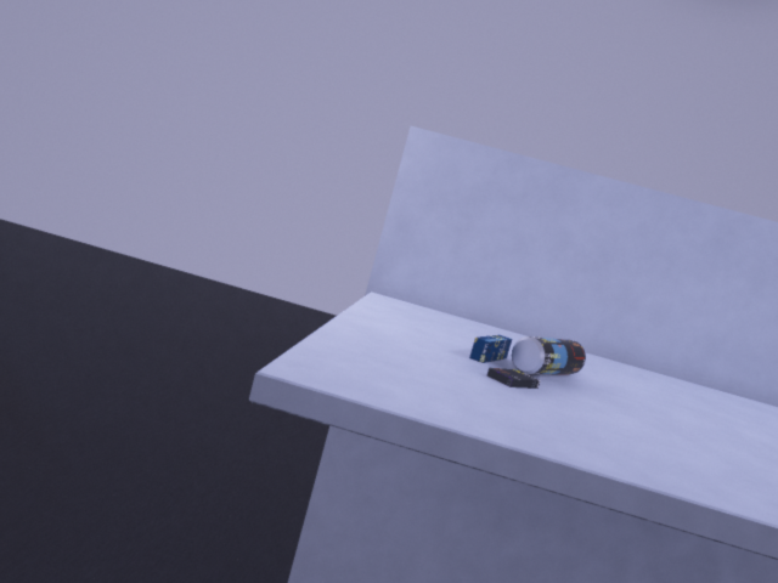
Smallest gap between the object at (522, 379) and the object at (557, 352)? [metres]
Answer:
0.05
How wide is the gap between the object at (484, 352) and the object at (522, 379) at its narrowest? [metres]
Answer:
0.06
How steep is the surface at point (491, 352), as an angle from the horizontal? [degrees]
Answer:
89
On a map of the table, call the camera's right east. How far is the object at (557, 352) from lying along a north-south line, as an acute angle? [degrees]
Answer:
41
